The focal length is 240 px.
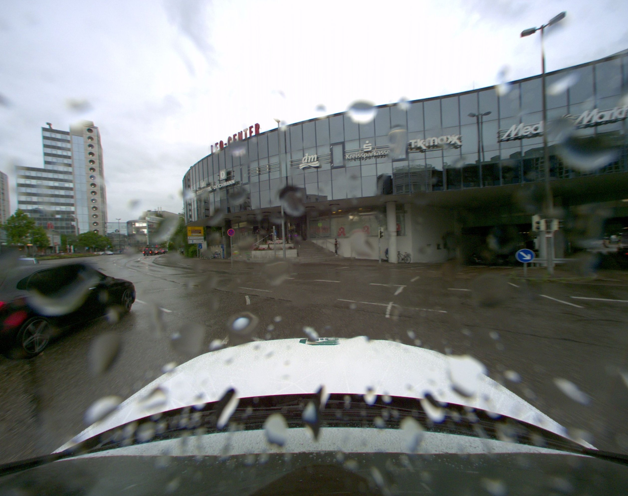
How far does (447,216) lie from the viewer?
28624 millimetres

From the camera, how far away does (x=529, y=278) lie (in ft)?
33.1

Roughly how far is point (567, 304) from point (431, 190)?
13.4 metres

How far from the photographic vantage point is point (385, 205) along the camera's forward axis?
77.3 feet

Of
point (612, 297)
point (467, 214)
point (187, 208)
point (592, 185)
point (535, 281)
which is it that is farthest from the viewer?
point (187, 208)

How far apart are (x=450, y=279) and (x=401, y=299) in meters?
5.62

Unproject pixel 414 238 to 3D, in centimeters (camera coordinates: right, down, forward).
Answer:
(980, -97, 2356)

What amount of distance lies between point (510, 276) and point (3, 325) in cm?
1475

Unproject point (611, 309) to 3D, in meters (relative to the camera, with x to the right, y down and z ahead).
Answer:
(6.58, 1.34, 5.33)

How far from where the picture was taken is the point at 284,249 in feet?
69.1

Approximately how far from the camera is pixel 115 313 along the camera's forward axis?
19.2ft

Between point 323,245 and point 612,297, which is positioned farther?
point 323,245

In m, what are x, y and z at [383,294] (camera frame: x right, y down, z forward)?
(2.24, 1.47, 7.81)

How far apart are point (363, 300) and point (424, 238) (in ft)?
67.7

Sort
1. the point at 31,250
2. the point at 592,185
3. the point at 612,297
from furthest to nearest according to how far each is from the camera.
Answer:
the point at 31,250
the point at 592,185
the point at 612,297

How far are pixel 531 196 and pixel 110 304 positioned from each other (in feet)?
97.7

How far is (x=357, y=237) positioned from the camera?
2083 cm

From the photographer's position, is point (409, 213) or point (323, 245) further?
point (323, 245)

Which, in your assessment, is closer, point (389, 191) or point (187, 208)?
point (389, 191)

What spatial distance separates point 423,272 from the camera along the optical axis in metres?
14.4

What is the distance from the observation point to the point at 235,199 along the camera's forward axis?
19935 millimetres

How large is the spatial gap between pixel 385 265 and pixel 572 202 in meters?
19.9

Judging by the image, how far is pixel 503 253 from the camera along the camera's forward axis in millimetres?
11171
